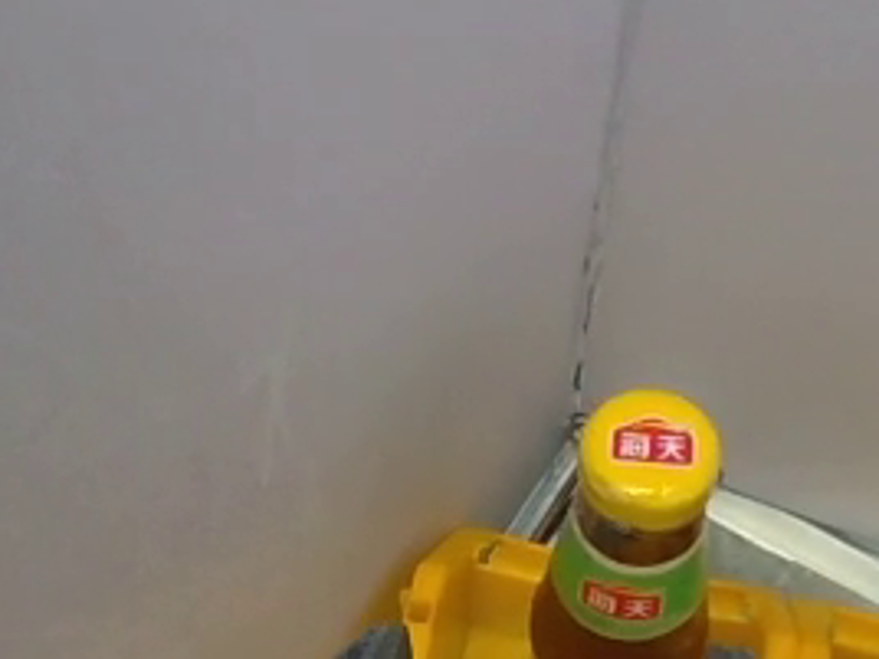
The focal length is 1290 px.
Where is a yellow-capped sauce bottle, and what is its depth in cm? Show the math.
Pixel: (618, 621)
Opposite edges: (563, 524), (702, 563)
Size in the image = √((702 − 563)² + (563 − 524)²) = 144 px
Actual size ≈ 3.6 cm
Depth = focal length × actual size / size in the image = 1290 × 3.6 / 144 = 32.2 cm
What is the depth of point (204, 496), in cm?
26.6
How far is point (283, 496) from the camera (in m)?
0.30
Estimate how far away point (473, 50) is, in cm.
28.0
